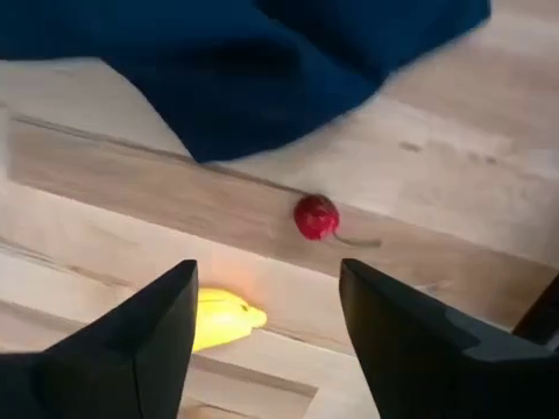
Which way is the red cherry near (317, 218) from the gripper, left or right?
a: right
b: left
a
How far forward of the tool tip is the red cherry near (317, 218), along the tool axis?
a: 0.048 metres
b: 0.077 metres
b
